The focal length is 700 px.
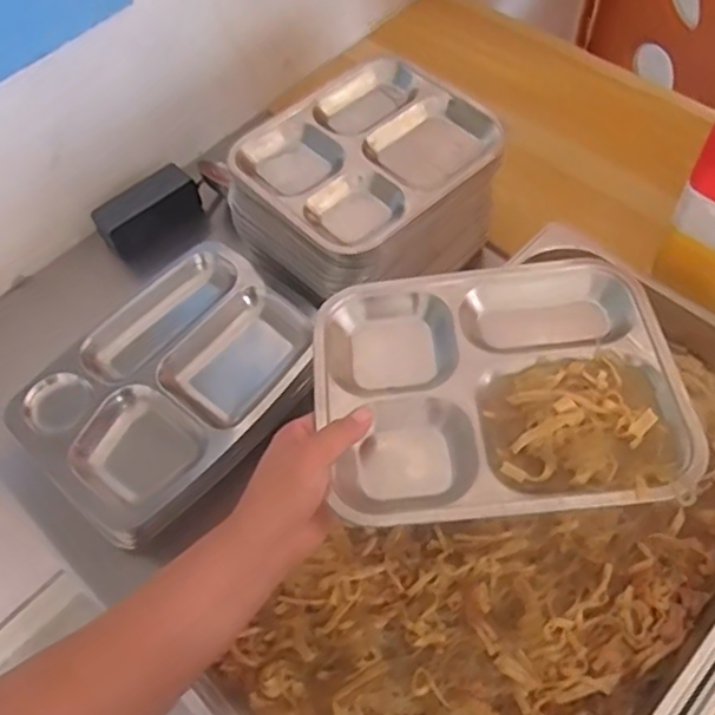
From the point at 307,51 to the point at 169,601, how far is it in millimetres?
875

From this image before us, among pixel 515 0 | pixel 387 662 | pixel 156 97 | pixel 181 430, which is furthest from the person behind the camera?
pixel 515 0

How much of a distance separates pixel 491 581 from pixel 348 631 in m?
0.119

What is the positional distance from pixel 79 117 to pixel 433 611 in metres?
0.686

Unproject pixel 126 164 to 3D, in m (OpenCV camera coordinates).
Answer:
(-0.304, -0.255, 0.926)

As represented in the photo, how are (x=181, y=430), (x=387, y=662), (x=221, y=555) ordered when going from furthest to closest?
(x=181, y=430) > (x=387, y=662) > (x=221, y=555)

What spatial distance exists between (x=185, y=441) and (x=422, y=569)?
0.271m

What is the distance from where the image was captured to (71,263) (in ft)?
3.017

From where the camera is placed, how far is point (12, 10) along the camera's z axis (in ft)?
2.259

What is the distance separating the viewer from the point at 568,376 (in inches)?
19.22

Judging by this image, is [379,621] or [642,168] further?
[642,168]

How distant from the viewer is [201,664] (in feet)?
1.363

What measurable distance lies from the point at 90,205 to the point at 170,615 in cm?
64.7

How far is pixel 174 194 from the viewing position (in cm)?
89.5

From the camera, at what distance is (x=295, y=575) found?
56.3cm

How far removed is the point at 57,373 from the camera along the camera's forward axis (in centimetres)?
67.6

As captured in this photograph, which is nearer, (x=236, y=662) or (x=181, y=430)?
(x=236, y=662)

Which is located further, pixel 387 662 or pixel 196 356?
pixel 196 356

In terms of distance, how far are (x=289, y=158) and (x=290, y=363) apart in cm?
22.4

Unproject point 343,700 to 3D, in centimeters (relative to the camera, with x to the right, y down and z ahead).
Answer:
(-1.0, 25.1, 51.3)

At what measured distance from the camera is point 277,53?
100.5 cm

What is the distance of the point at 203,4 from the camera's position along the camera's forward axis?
89.0 cm

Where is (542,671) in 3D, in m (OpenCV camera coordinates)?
(0.138, 0.235, 0.525)
